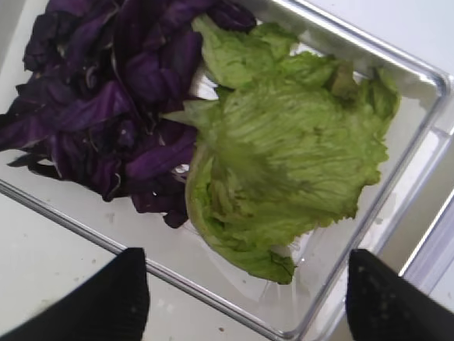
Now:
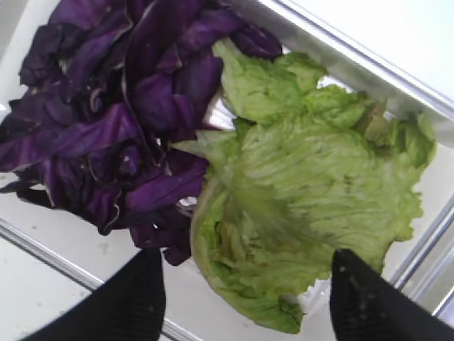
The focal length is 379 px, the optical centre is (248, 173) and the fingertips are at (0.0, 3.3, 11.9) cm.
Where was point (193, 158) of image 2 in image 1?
[182, 126]
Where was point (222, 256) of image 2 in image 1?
[213, 211]
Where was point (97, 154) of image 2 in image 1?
[96, 127]
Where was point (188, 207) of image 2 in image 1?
[182, 174]
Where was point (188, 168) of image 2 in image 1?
[179, 138]
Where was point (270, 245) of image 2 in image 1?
[253, 196]
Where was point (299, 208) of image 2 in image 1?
[276, 160]
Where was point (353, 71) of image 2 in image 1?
[320, 36]
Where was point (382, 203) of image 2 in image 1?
[350, 150]
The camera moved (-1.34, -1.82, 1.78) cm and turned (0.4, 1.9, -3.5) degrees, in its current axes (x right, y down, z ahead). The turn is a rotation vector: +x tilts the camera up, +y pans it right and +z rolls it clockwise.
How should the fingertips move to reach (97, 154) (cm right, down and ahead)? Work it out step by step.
Match in image 1: (96, 127)
Lens distortion: small
Corrected for the turn = (96, 127) rotated by (-0.4, -1.9, 3.5) degrees = (84, 119)
Disparity in y = 119 - 154 = -35 px
Pixels from centre = 119 - 173 = -54 px
Depth = (focal length × move down - pixels from centre × move ahead) / disparity = (379 × (-1.82) - (-54) × 1.78) / (-35) = (-689.78 - (-96.12)) / (-35) = -593.66 / (-35) = 17.0 cm
Right of the camera = (x - centre x) × depth / focal length = (97 - 248) × 17.0 / 379 = -6.8 cm
Down from the camera = (y - centre y) × depth / focal length = (154 - 173) × 17.0 / 379 = -0.9 cm
From the fingertips = (right, down, depth) - fingertips = (-6.8, -0.9, 17.0) - (0.0, 3.3, 11.9) = (-6.8, -4.2, 5.1) cm
Is that point where the fingertips would close? no
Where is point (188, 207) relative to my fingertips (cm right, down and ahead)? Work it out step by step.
Match in image 1: (182, 174)
Lens distortion: small
Corrected for the turn = (182, 174) rotated by (-0.4, -1.9, 3.5) degrees = (169, 172)
Disparity in y = 172 - 207 = -35 px
Pixels from centre = 172 - 173 = -1 px
Depth = (focal length × move down - pixels from centre × move ahead) / disparity = (379 × (-1.82) - (-1) × 1.78) / (-35) = (-689.78 - (-1.78)) / (-35) = -688 / (-35) = 19.7 cm
Right of the camera = (x - centre x) × depth / focal length = (188 - 248) × 19.7 / 379 = -3.1 cm
Down from the camera = (y - centre y) × depth / focal length = (207 - 173) × 19.7 / 379 = 1.8 cm
From the fingertips = (right, down, depth) - fingertips = (-3.1, 1.8, 19.7) - (0.0, 3.3, 11.9) = (-3.1, -1.5, 7.8) cm
Is that point where the fingertips would close? no
